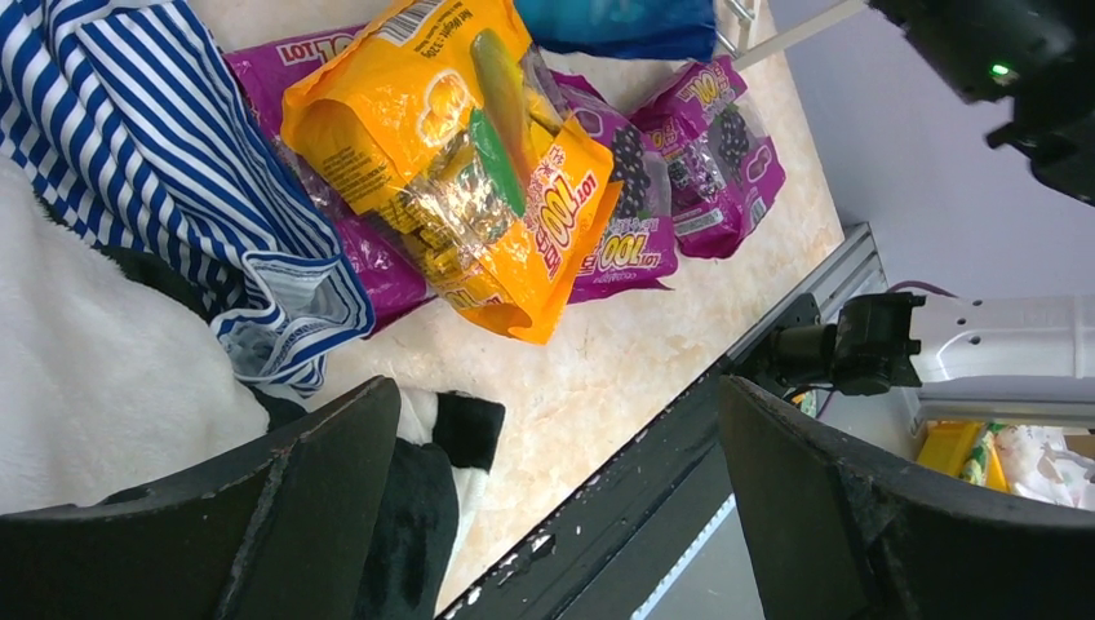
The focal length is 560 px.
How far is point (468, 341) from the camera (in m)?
0.39
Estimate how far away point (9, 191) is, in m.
0.15
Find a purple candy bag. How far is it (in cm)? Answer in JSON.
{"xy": [697, 119], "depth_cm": 46.5}
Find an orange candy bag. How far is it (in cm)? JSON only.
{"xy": [428, 128], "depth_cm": 25.1}
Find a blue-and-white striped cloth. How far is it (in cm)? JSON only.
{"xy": [131, 138], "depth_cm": 25.7}
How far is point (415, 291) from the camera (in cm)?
30.8
